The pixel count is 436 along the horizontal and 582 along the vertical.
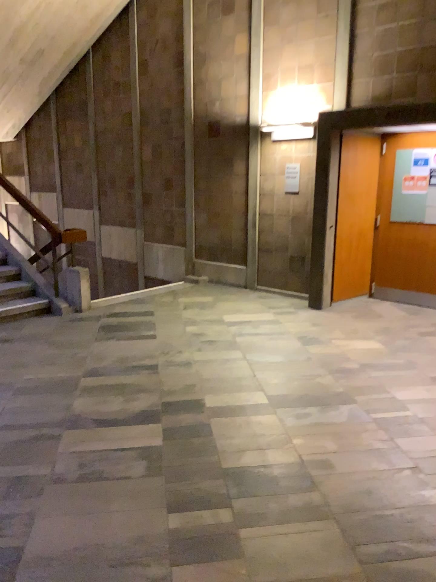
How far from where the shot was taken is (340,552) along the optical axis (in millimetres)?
2004

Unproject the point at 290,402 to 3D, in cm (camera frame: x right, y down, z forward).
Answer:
(51, 82, 336)

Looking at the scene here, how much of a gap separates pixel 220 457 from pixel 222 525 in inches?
21.7

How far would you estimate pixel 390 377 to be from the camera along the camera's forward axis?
3.79m

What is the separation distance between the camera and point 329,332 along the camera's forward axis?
4848 mm

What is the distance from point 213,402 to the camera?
3.38 meters

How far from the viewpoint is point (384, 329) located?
16.2 ft

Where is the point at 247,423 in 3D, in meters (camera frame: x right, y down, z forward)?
(0.19, 0.88, 3.08)

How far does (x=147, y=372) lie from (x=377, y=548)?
2265mm

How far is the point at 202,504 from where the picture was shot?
2.30m

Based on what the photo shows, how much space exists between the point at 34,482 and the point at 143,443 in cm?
63

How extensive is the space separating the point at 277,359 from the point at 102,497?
84.4 inches

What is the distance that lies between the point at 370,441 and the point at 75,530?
1703 mm

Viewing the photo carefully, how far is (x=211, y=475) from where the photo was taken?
253 centimetres

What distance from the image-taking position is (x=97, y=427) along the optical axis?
3018 millimetres

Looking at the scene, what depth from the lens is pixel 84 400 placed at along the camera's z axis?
11.1 feet

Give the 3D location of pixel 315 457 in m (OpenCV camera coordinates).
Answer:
(0.55, 0.96, 2.69)
